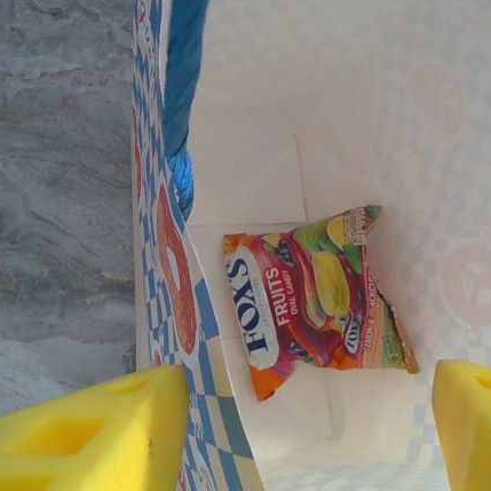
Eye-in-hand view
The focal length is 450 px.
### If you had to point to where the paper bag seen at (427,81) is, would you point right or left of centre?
right

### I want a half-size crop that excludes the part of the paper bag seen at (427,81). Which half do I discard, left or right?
right

